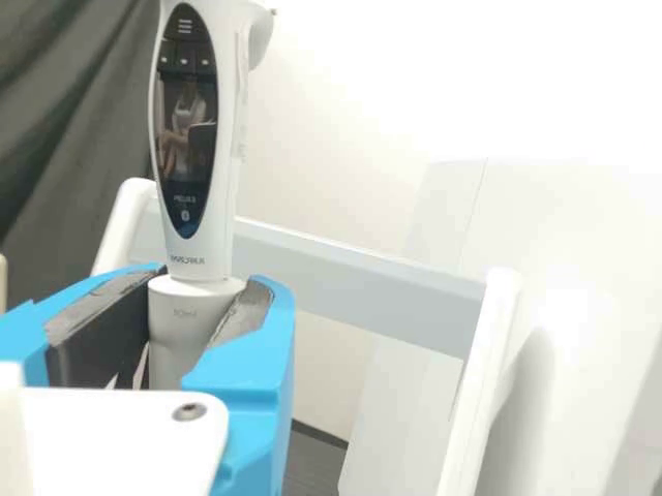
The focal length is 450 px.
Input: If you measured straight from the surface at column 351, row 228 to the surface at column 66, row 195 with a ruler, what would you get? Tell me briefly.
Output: Best guess: 25.5 inches.
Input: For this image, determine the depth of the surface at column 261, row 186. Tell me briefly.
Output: Roughly 46.4 inches.
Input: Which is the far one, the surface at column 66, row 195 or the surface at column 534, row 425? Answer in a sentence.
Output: That would be the surface at column 66, row 195.
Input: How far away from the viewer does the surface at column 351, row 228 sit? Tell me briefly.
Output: Maybe 43.6 inches.
